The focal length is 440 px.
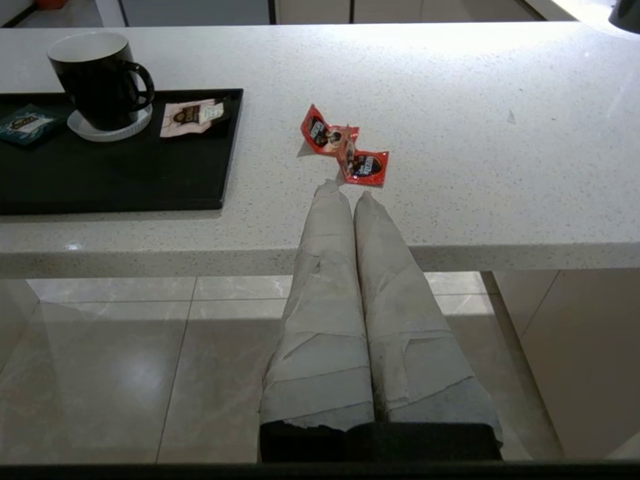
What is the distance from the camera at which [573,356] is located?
105.7 centimetres

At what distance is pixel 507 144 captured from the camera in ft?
1.717

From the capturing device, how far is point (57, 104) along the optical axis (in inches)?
23.35

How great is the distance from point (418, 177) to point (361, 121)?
13.1cm

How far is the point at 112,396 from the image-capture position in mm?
1262

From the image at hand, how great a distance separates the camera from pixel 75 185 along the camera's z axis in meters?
0.464

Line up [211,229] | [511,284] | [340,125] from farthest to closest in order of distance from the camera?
[511,284] > [340,125] > [211,229]

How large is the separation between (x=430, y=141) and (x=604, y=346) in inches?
27.86

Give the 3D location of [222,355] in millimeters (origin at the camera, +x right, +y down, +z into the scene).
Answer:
(-305, 359, 1350)

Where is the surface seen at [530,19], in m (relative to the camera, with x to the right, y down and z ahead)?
(0.546, -0.572, 1.140)

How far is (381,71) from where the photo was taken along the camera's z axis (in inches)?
26.22

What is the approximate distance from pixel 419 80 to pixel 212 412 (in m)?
1.037

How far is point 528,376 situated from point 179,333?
1103 millimetres

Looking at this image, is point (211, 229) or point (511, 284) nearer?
point (211, 229)

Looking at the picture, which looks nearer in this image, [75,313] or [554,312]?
[554,312]

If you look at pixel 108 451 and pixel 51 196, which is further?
pixel 108 451

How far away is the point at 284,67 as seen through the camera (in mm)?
682

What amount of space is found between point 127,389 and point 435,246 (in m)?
1.184

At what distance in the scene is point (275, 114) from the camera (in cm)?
57.4

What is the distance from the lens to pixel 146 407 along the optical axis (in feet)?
4.074

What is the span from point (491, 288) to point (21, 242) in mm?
1457

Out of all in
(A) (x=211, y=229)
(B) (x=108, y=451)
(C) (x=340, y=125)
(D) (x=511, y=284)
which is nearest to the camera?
(A) (x=211, y=229)

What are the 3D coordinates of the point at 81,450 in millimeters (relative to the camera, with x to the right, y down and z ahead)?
(-648, 571, 1164)
